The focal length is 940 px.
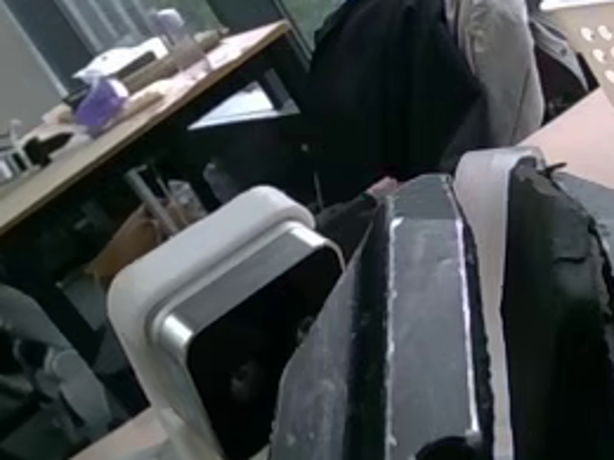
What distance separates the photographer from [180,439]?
21.5 cm

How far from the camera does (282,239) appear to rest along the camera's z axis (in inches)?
7.86

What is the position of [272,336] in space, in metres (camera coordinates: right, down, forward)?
(-0.007, 0.022, 0.200)

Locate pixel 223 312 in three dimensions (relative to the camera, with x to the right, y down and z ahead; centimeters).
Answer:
(-1.6, 1.6, 19.0)

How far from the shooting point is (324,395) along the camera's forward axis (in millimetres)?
67

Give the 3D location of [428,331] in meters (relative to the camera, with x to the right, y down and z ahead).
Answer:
(0.009, 0.007, 0.068)

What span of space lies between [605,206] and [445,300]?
2.0 cm

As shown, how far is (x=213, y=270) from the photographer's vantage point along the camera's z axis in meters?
0.197

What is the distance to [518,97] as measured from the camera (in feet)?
3.096

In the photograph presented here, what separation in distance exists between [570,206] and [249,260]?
12.1 centimetres

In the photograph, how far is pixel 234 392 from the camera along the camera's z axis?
0.198 meters

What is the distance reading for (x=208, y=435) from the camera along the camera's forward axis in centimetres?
20.1

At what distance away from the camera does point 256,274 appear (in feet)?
0.640

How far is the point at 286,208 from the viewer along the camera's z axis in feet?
0.669
